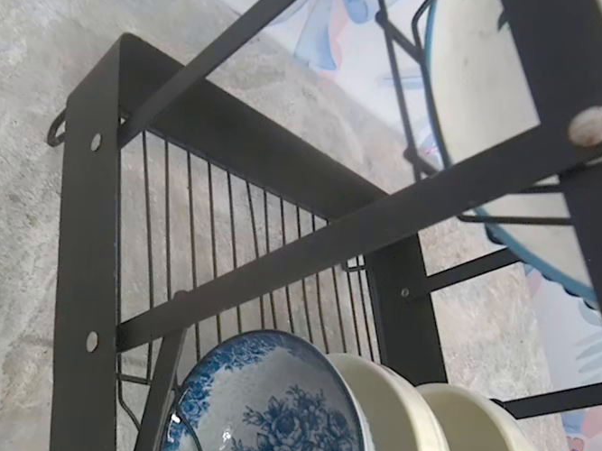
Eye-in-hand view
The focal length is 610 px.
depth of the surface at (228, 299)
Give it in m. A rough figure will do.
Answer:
0.20 m
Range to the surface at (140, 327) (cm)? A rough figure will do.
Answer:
23 cm
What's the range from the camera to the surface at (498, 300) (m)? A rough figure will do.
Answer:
0.77 m
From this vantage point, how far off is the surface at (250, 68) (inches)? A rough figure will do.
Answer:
21 in
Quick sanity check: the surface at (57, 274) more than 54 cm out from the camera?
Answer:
no
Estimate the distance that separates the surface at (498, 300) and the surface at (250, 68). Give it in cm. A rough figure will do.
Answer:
42 cm
